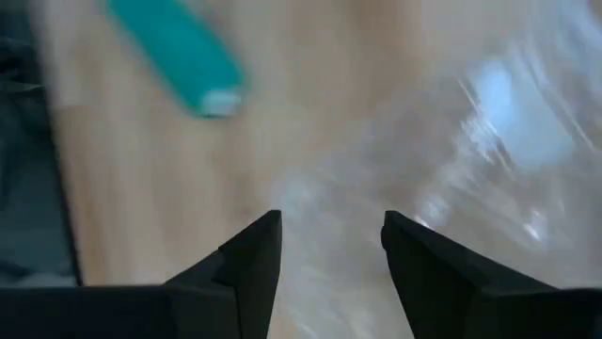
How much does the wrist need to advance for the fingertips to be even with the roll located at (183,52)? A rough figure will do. ~10 cm.
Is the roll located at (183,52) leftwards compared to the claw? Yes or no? Yes.
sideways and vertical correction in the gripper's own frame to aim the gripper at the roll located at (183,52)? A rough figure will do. 8 cm to the left, 6 cm up.
